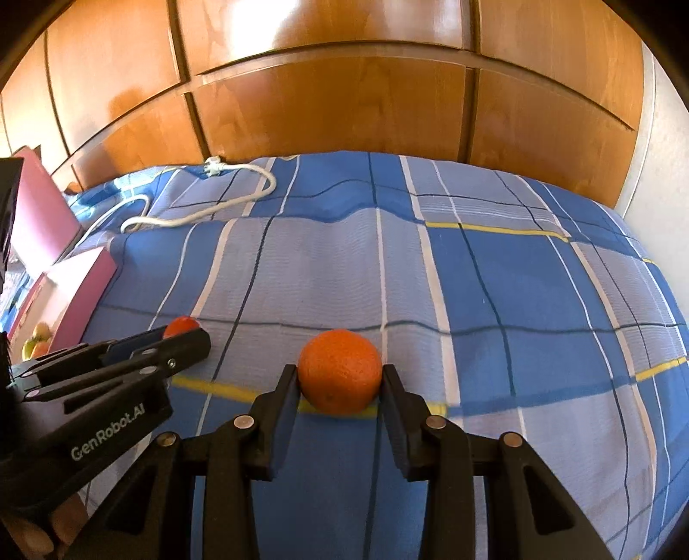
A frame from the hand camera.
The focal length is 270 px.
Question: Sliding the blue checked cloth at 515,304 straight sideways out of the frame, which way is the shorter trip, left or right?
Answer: right

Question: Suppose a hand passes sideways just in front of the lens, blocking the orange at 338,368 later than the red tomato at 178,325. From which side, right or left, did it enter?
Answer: left

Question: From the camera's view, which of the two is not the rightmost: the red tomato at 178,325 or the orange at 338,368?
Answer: the red tomato

